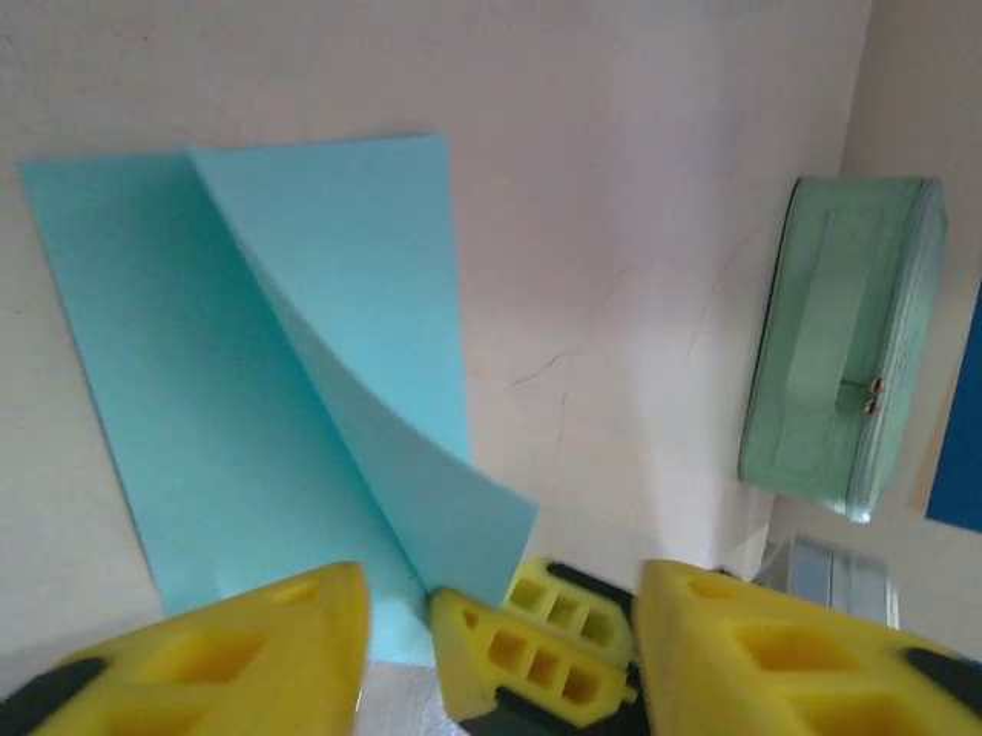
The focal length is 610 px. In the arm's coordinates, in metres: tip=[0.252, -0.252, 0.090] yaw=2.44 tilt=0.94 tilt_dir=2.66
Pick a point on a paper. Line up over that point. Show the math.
Paper: pixel (275, 384)
Where the gripper would land: (237, 469)
Error right in the image ~ 0.012 m
Error up in the image ~ 0.018 m
Image right, in the arm's axes = (cos(yaw), sin(yaw)) = (cos(2.44), sin(2.44)) = (-0.764, 0.645)
Image up, in the arm's axes = (-sin(yaw), cos(yaw)) = (-0.645, -0.764)
Move = error right * image right + error up * image up = 0.012 * (-0.764, 0.645) + 0.018 * (-0.645, -0.764) = (-0.021, -0.006) m
New position = tip + move = (0.252, -0.252) + (-0.021, -0.006) = (0.231, -0.258) m
Length of the move = sqrt((-0.021)**2 + (-0.006)**2) = 0.022 m
Lined up to begin with (within 0.02 m)? 0.022 >= 0.02, so no
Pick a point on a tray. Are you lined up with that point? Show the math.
Tray: pixel (837, 353)
Where the gripper would land: (237, 469)
Error right in the image ~ 0.399 m
Error up in the image ~ -0.046 m (as if seen from straight overhead; perspective puts the point's pixel above the landing spot)
Image right, in the arm's axes = (cos(yaw), sin(yaw)) = (cos(2.44), sin(2.44)) = (-0.764, 0.645)
Image up, in the arm's axes = (-sin(yaw), cos(yaw)) = (-0.645, -0.764)
Move = error right * image right + error up * image up = 0.399 * (-0.764, 0.645) + (-0.046) * (-0.645, -0.764) = (-0.275, 0.292) m
New position = tip + move = (0.252, -0.252) + (-0.275, 0.292) = (-0.023, 0.040) m
Length of the move = sqrt((-0.275)**2 + 0.292**2) = 0.401 m
Lined up (within 0.02 m)? 0.401 >= 0.02, so no
